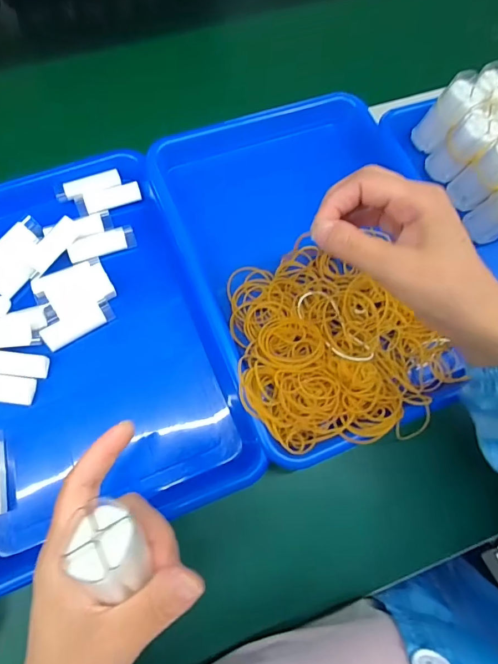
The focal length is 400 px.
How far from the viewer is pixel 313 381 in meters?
0.355

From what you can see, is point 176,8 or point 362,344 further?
point 176,8

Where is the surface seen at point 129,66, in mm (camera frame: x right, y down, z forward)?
(-192, -425, 608)

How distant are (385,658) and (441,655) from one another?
31mm

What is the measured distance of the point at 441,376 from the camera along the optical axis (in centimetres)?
38.0

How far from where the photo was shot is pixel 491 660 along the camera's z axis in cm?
25.8

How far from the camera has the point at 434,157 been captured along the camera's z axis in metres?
0.450

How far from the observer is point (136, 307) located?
0.368m

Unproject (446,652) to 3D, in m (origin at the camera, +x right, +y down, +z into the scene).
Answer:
(0.108, 0.177, 0.246)

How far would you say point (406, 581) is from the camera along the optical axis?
1.177ft

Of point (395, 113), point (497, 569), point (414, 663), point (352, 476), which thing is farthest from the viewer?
point (497, 569)

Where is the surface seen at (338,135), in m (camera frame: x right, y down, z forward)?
(0.096, -0.217, 0.446)

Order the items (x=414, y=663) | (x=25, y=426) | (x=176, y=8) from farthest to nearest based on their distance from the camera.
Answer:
(x=176, y=8) > (x=25, y=426) > (x=414, y=663)

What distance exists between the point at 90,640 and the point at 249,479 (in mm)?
160

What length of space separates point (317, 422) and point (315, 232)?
0.159m

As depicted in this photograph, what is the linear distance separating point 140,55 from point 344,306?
54.1cm

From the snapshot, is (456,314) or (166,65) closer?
(456,314)

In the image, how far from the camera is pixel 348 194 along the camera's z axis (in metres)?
0.260

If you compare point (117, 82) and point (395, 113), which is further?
point (117, 82)

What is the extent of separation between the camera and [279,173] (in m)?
0.462

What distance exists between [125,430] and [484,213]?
39.4 cm

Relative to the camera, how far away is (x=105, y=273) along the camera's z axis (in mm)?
359

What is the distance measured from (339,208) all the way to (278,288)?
12.2 cm
